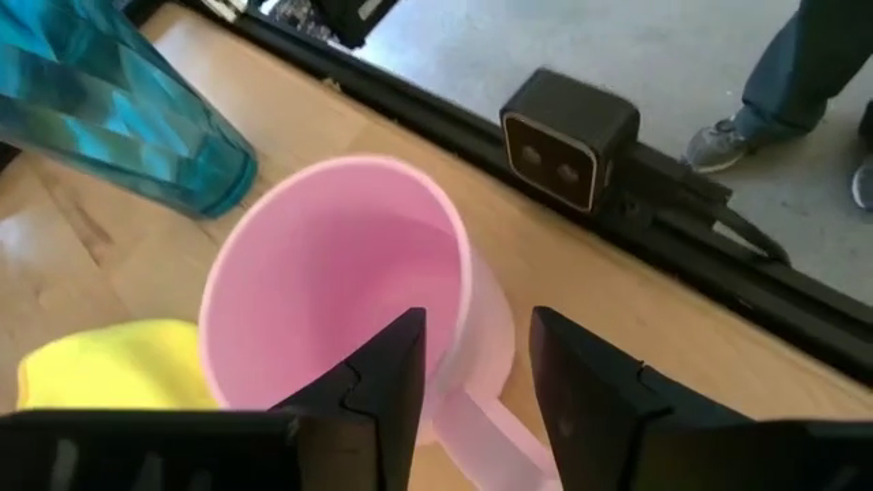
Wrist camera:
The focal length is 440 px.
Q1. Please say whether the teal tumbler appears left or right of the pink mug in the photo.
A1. left

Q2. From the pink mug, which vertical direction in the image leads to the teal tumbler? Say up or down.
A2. up

